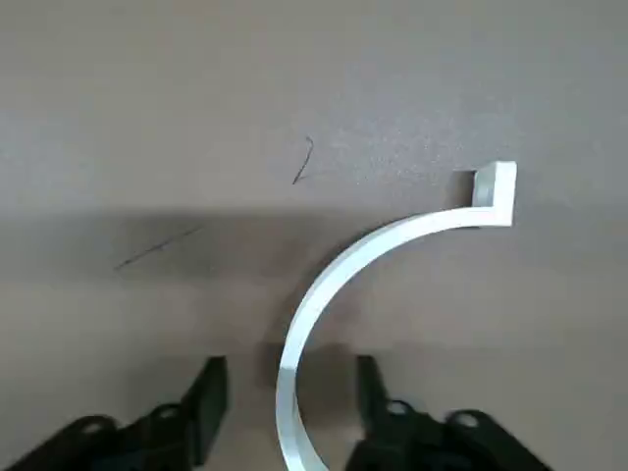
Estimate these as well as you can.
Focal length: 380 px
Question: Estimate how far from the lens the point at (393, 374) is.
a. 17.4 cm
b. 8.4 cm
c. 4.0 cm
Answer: a

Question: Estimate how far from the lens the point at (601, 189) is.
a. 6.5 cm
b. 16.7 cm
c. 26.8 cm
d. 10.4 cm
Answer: b

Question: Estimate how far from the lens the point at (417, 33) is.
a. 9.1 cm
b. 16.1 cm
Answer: b

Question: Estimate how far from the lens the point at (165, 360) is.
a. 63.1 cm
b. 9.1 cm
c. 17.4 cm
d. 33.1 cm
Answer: c

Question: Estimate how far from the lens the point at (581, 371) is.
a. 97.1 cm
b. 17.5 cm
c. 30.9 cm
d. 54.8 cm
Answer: b

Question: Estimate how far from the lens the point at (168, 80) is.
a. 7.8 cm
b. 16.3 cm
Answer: b

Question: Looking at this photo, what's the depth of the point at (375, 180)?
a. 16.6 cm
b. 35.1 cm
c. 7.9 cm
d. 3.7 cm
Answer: a

